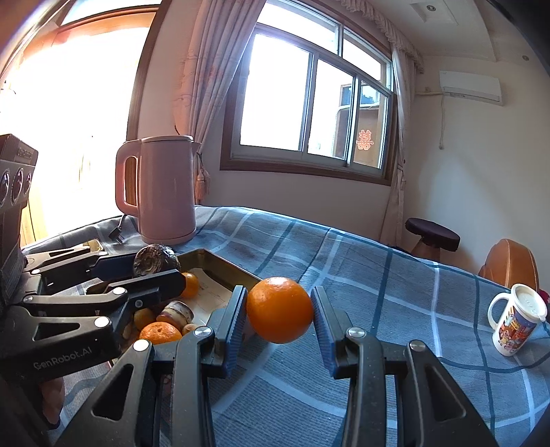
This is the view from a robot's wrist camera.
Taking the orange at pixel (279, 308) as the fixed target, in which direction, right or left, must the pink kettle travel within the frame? right
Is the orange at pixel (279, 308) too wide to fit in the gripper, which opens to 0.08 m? no
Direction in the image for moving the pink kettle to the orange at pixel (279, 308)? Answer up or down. down
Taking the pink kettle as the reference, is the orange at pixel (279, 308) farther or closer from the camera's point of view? closer
